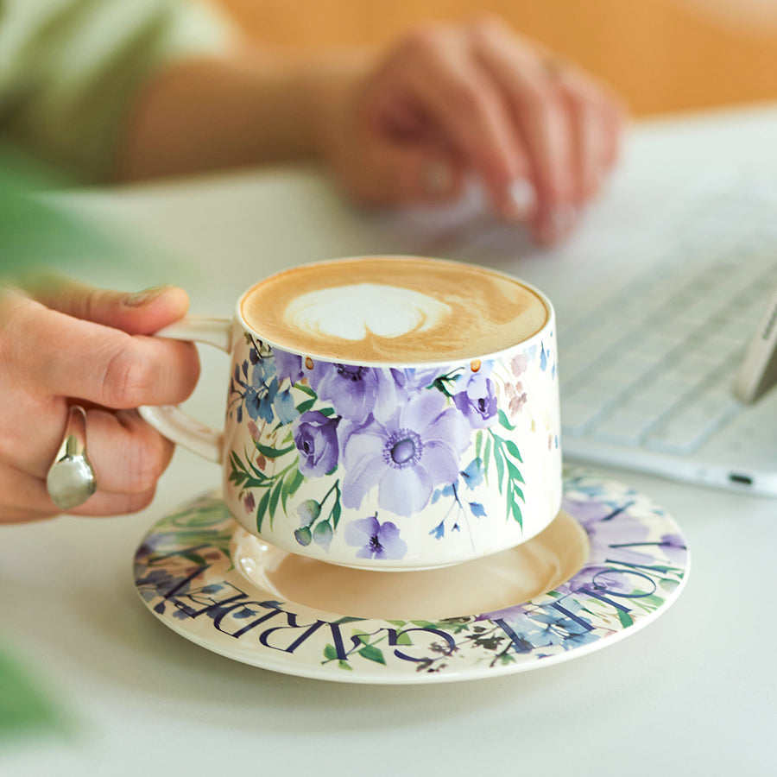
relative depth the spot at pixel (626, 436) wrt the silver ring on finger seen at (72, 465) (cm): 9.4
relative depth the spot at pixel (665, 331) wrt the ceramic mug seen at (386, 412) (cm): 21.2
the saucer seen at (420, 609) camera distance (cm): 41.2
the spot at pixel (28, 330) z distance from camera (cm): 41.3
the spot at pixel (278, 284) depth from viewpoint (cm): 44.7
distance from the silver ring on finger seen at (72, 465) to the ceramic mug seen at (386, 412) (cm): 9.6
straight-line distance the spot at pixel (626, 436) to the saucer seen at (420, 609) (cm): 13.2
